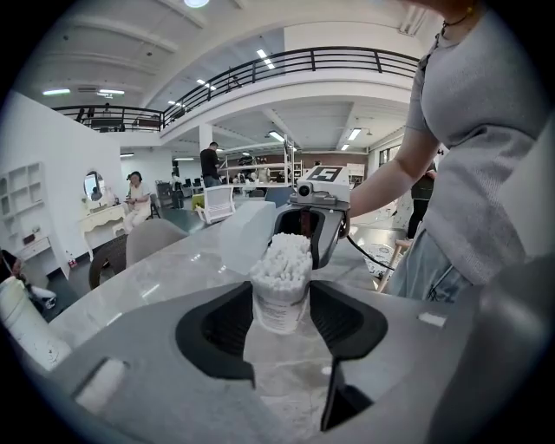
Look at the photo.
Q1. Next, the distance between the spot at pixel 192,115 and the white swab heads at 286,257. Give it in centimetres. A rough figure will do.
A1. 423 centimetres

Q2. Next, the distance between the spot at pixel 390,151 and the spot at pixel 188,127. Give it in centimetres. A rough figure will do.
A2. 698 centimetres

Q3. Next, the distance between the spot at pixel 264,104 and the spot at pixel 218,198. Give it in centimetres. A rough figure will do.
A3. 203 centimetres

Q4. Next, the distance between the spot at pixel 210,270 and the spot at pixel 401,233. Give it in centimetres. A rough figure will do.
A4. 323 centimetres

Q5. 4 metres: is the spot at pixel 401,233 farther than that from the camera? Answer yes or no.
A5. no

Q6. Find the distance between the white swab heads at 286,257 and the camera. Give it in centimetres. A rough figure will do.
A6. 12 centimetres

